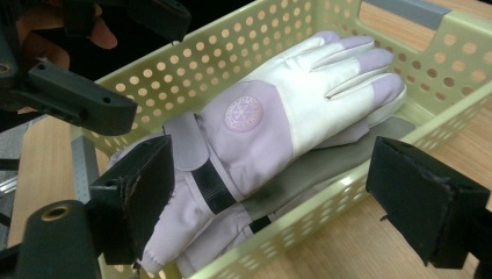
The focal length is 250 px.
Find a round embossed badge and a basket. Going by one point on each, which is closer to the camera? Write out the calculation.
Round embossed badge: pixel (243, 115), depth ≈ 18.6 cm
Basket: pixel (176, 78), depth ≈ 27.0 cm
Comparison: 18.6 < 27.0
Answer: round embossed badge
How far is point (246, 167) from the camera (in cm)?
16.9
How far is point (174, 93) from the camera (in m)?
0.278
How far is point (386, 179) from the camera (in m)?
0.084
